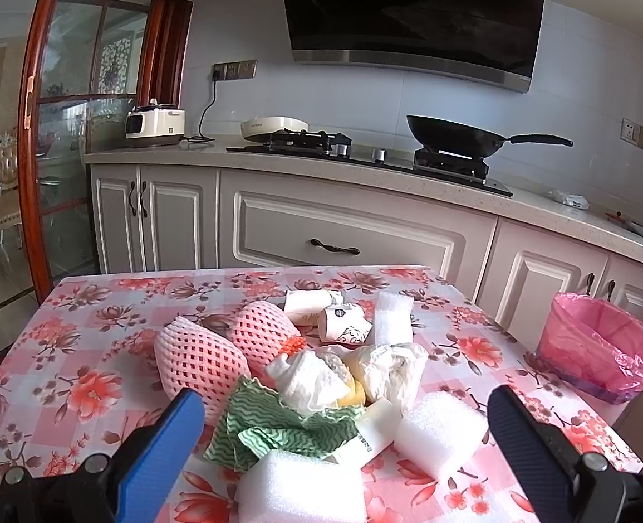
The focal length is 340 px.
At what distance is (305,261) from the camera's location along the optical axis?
0.907m

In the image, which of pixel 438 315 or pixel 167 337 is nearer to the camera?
pixel 167 337

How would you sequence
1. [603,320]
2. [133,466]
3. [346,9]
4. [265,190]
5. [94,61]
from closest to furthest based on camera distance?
[133,466], [603,320], [265,190], [346,9], [94,61]

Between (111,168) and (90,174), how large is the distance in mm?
222

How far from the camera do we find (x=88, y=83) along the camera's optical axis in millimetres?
1182

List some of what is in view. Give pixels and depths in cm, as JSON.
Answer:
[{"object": "wrapped wad", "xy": [389, 368], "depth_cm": 34.2}, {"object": "table", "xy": [85, 318], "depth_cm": 44.2}, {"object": "green cloth", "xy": [281, 427], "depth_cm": 28.2}, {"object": "crumpled tissue", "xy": [314, 379], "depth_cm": 24.9}, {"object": "foam block", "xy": [300, 490], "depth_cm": 19.8}]

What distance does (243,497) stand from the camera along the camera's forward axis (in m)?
0.213

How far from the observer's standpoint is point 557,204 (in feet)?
2.661

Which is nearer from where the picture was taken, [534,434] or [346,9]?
[534,434]

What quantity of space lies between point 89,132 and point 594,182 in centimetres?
219.6

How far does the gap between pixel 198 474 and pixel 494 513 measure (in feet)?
0.881

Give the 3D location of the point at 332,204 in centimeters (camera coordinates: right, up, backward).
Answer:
(2.6, 13.8, -82.5)

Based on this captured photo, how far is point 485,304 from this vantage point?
74.6 cm

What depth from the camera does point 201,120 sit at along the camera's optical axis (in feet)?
5.115

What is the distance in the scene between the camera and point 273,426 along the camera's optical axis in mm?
283

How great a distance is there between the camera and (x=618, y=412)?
36.4 cm

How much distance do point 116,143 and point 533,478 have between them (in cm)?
192.3

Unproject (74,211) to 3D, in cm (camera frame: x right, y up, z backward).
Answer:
(-121.5, 27.7, -135.6)
